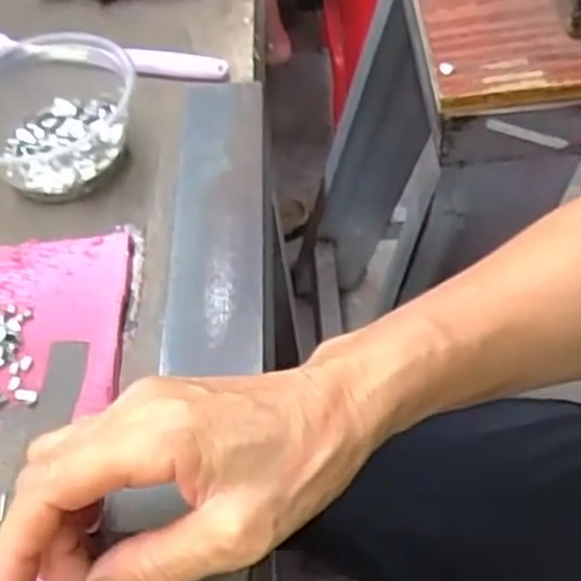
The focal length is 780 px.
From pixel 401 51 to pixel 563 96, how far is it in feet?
1.029

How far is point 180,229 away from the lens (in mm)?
424

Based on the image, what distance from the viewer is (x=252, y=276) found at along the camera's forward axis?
1.309 ft

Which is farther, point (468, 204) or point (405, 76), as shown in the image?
point (405, 76)

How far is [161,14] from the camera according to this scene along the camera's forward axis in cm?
54.6

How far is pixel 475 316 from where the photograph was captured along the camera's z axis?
1.006 ft

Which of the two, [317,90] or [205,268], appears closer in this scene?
[205,268]

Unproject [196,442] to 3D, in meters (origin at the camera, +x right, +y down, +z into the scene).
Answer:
(-0.030, 0.048, 0.251)

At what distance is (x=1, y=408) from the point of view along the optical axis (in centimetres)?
35.7

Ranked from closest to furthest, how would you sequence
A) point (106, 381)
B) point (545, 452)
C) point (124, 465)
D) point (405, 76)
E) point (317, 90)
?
point (124, 465), point (106, 381), point (545, 452), point (405, 76), point (317, 90)

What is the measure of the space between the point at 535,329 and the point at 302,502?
0.117 meters

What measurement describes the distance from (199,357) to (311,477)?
119 mm

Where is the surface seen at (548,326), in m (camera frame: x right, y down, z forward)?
(0.101, 0.014, 0.315)

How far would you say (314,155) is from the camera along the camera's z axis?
4.743ft

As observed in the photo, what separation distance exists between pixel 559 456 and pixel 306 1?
136.7cm

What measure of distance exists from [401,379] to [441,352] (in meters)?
0.021

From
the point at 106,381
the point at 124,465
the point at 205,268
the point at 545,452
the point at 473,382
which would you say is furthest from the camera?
the point at 545,452

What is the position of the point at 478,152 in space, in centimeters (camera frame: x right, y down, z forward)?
(13.1, -9.7, 55.4)

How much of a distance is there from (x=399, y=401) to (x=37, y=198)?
257mm

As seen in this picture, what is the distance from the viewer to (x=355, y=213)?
101.7 cm

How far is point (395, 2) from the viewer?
2.481ft

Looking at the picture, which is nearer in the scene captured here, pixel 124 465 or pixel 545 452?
pixel 124 465

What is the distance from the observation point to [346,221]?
1.039 metres
